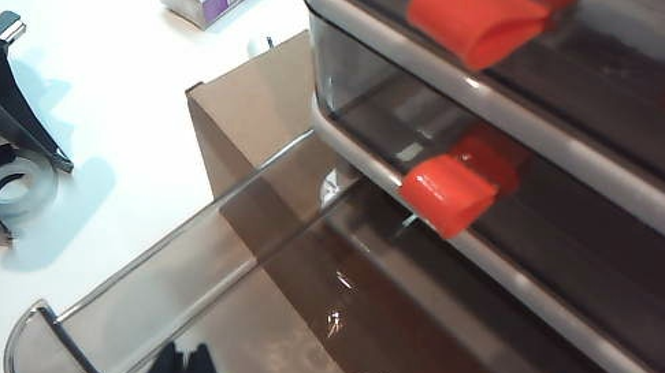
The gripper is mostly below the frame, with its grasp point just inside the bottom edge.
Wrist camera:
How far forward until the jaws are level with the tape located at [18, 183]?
23.6 centimeters or so.

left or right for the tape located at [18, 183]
For the tape located at [18, 183], it's left.

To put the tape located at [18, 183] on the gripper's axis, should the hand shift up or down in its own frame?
It's down in the gripper's frame.

